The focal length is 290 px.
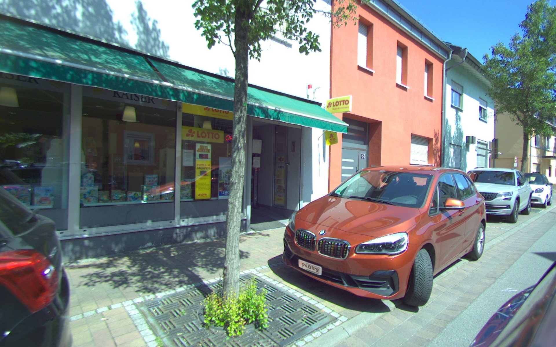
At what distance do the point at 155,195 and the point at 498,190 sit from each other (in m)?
9.59

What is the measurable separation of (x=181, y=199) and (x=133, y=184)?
7.76 feet

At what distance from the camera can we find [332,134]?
776 cm

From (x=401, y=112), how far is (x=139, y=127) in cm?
1049

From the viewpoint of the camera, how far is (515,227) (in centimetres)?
803

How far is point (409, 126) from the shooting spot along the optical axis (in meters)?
11.5

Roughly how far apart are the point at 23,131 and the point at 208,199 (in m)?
14.3

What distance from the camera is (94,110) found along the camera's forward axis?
838 centimetres

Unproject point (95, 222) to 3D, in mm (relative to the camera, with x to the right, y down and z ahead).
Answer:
(-2811, 796, 4509)

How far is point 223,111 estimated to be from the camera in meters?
4.57

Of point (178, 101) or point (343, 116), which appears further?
point (343, 116)

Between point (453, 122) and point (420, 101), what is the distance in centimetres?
418

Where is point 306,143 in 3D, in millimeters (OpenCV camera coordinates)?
(864, -697, 7792)

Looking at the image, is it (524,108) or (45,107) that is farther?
(524,108)

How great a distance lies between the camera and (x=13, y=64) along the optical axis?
2923mm

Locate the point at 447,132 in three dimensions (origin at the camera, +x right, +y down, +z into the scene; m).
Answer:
(8.57, -1.82, 14.24)

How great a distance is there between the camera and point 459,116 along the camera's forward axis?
15307mm

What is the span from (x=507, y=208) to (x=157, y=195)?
9678mm

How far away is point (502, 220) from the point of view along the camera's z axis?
29.6ft

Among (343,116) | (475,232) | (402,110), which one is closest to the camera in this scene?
(475,232)

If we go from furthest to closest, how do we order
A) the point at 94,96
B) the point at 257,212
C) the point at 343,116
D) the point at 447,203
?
the point at 343,116 > the point at 257,212 > the point at 94,96 > the point at 447,203

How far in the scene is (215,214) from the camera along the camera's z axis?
19.5 ft

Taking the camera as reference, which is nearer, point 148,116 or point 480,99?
point 148,116
